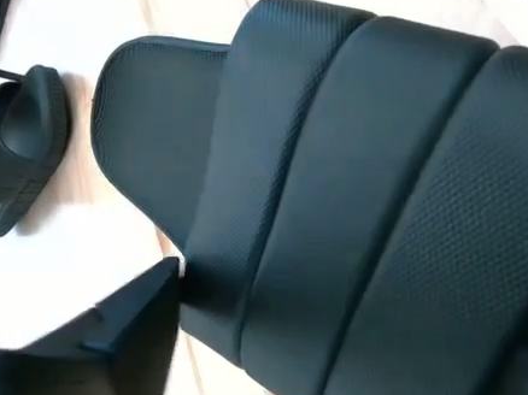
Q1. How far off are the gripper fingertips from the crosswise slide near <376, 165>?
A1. about 52 millimeters

